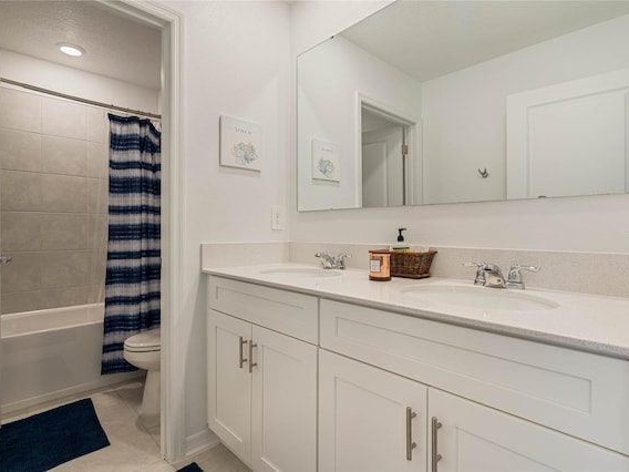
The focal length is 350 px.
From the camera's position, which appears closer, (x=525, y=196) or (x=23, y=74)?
(x=525, y=196)

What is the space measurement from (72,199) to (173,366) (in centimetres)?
191

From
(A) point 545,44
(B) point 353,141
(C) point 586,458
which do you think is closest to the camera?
(C) point 586,458

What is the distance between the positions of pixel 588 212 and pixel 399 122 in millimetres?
789

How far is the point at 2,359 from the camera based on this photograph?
2.01 m

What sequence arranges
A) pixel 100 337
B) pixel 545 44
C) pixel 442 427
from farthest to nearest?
pixel 100 337 → pixel 545 44 → pixel 442 427

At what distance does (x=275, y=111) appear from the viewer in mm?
1961

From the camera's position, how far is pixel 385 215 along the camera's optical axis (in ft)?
5.21

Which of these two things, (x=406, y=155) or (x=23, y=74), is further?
(x=23, y=74)

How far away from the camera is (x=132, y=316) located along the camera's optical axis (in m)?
2.37

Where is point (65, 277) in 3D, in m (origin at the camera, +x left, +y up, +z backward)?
(1.95, -0.33, -2.71)

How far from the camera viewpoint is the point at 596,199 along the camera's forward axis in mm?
1040

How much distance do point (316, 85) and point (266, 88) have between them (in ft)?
0.91

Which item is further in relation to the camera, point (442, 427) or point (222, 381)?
point (222, 381)

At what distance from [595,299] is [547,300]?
13 cm

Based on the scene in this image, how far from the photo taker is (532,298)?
1018mm

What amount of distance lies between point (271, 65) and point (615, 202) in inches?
66.7

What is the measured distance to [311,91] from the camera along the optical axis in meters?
1.92

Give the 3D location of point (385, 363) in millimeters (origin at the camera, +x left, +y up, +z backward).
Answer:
(-188, -337, -909)

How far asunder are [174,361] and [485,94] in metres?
1.72

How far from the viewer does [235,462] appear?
1578mm

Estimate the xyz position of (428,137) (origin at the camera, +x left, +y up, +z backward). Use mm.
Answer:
(-474, 409, -1442)

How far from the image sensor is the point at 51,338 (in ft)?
7.07
